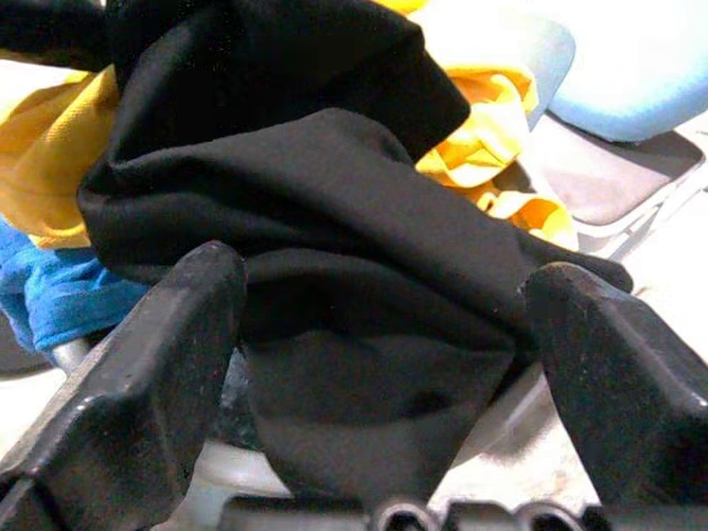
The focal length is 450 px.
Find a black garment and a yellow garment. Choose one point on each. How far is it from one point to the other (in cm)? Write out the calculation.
Black garment: at (384, 326), depth ≈ 17.8 cm
Yellow garment: at (55, 132), depth ≈ 17.7 cm
Offset in the image plane ≈ 15.3 cm
Depth offset = 17.8 − 17.7 = 0.1 cm
Total distance = √(offset in the image plane² + depth offset²) = √(15.3² + 0.1²) = 15.3 cm
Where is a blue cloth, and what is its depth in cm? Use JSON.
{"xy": [60, 298], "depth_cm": 21.4}
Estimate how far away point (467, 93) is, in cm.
28.9
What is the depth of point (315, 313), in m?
0.177
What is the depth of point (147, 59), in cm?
15.4
